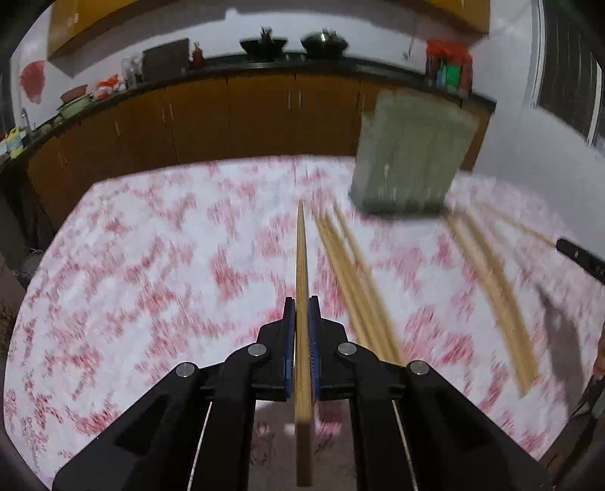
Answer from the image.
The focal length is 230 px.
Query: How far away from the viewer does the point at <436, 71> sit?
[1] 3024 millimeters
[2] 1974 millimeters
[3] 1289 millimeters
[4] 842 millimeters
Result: 3
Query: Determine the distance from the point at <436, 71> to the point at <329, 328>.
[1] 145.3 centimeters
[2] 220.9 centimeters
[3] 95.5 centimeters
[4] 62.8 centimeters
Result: 2
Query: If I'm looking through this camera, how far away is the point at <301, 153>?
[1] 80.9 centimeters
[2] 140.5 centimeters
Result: 2
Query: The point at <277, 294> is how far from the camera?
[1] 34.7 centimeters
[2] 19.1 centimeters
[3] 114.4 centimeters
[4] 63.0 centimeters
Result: 2
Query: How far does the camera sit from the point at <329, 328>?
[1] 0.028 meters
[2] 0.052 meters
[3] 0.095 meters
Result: 3
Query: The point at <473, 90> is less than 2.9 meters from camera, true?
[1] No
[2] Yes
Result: 2
